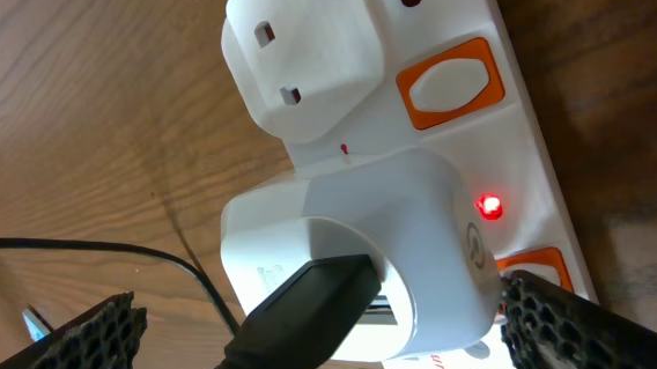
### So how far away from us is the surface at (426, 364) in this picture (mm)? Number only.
124

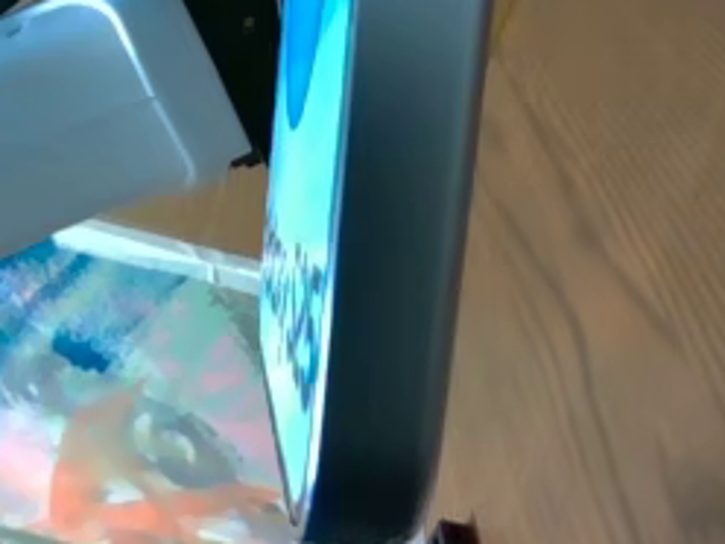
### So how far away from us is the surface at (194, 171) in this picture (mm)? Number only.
255

